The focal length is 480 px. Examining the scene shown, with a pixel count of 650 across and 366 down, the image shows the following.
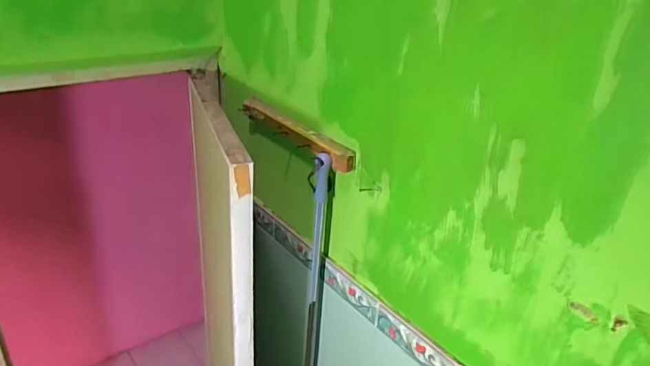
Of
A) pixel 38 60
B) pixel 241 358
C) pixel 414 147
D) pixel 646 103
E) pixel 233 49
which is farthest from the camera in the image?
pixel 233 49

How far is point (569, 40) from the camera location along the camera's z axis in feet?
1.924

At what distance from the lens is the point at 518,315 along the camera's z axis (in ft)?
2.412

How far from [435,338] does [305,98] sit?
57.6 centimetres

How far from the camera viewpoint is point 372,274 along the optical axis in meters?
1.023

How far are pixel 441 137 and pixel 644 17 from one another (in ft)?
1.062

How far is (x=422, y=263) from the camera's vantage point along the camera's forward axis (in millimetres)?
880

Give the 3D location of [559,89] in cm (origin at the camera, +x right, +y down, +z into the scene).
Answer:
(29.7, -11.8, 60.6)

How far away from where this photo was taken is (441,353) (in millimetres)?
887

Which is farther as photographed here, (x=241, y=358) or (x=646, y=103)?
(x=241, y=358)

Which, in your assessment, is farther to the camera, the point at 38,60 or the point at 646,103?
the point at 38,60

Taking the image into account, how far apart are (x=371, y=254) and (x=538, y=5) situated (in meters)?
0.570

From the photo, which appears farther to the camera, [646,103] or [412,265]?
[412,265]

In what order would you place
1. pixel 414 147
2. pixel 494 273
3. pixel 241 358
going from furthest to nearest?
pixel 241 358
pixel 414 147
pixel 494 273

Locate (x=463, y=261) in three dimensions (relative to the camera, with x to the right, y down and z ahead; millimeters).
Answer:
(232, 132, 801)

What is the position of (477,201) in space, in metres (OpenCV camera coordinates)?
(0.240, 0.030, 0.752)

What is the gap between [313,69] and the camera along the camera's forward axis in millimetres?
1026

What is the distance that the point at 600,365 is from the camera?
645 mm

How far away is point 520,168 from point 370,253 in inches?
16.24

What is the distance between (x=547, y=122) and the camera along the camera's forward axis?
625 mm

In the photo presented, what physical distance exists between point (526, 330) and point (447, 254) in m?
0.169

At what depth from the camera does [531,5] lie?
61.7cm

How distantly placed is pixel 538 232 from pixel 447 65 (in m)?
0.286
